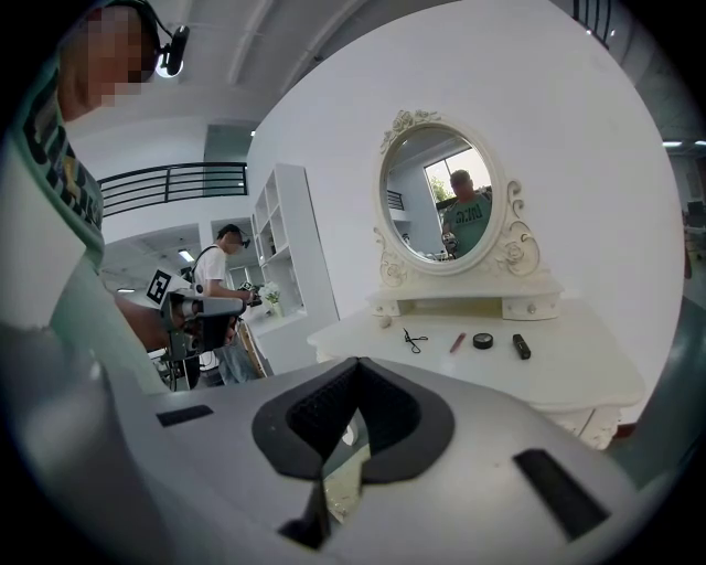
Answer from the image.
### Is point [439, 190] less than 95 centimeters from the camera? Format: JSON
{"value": true}

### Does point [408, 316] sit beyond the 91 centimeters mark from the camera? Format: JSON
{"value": false}

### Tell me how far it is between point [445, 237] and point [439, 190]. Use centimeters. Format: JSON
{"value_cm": 19.8}

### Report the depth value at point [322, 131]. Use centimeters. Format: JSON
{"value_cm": 95.6}

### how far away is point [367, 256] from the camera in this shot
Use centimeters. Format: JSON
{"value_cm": 93.4}

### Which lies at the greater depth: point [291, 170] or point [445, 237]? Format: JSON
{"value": "point [291, 170]"}

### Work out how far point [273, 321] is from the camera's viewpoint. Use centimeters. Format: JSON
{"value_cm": 118.3}

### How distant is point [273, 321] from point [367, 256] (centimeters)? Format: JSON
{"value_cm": 87.5}

